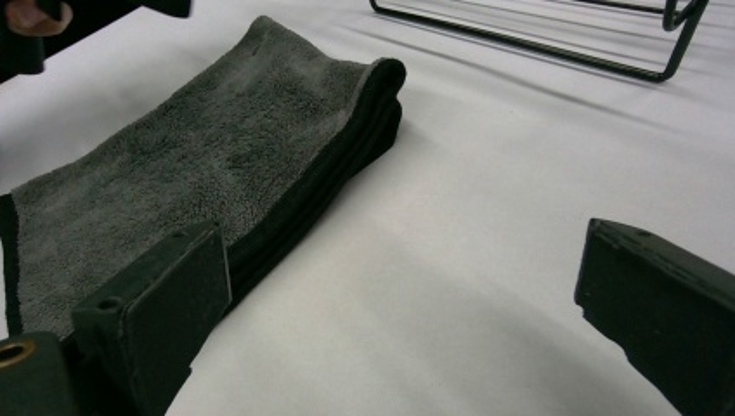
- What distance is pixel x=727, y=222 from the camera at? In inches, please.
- 5.0 inches.
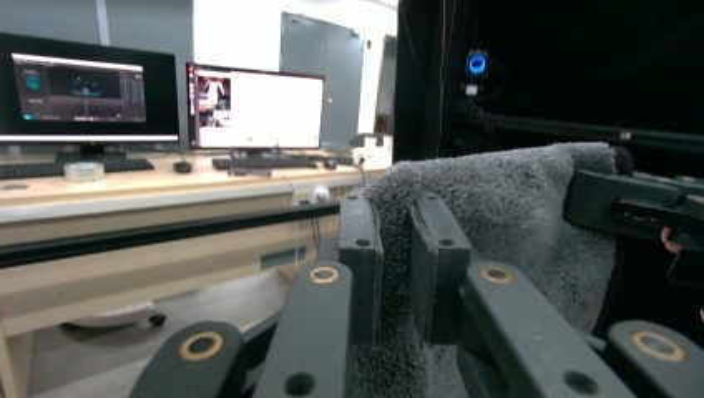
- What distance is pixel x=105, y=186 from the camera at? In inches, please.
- 43.9 inches.
